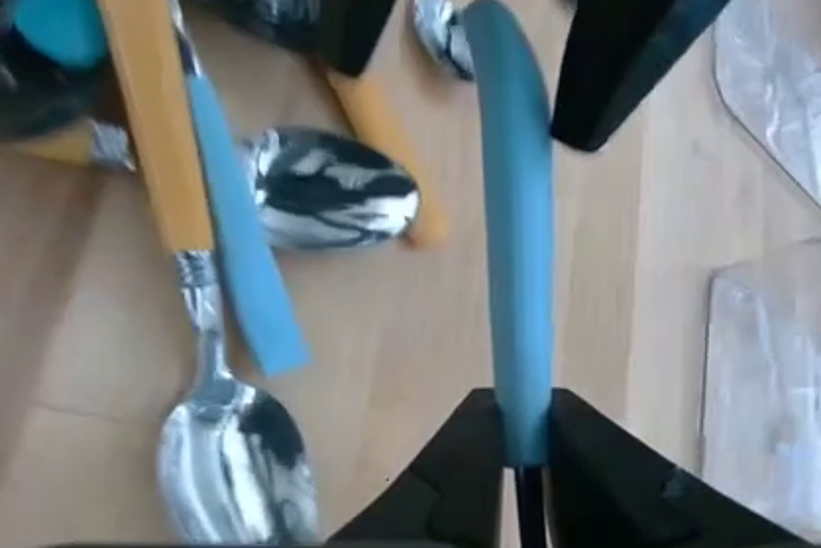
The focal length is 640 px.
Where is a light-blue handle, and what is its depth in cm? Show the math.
Location: (515, 110)
Edge pixels: (487, 234), (552, 228)
Apparent span = √((552 − 487)² + (234 − 228)²) = 65 px
Physical span ≈ 1.0 cm
Distance = focal length × physical span ÷ apparent span = 640 × 1.0 ÷ 65 = 9.8 cm
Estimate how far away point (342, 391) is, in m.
0.21
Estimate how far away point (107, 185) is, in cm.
17.1
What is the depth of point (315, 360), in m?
0.20
